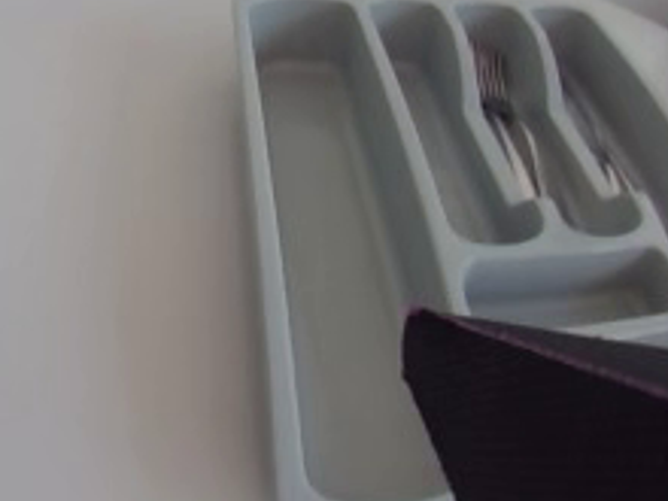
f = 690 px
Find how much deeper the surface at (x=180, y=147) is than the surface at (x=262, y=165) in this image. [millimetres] 82
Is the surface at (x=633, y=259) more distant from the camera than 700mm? nope
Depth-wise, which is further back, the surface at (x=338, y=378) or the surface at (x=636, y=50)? surface at (x=636, y=50)
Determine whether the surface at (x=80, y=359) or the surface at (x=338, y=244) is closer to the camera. surface at (x=80, y=359)
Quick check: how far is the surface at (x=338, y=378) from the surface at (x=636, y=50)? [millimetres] 454
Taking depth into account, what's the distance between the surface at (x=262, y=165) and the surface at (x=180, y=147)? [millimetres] 105
